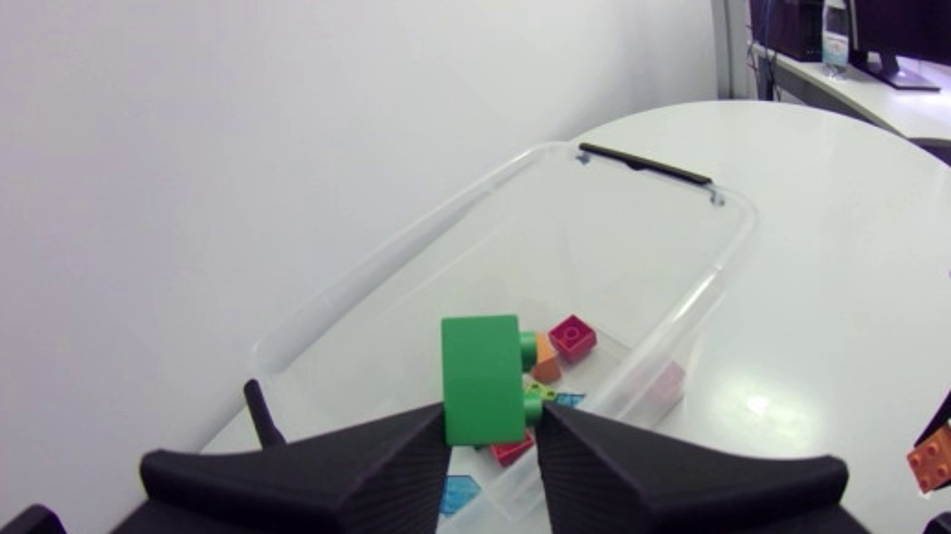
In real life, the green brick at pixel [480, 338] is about 3.0 cm long.
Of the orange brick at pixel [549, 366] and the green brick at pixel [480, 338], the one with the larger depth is the orange brick.
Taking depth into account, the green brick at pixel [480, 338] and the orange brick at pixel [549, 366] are 26.0 cm apart.
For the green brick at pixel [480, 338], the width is 1.8 cm.
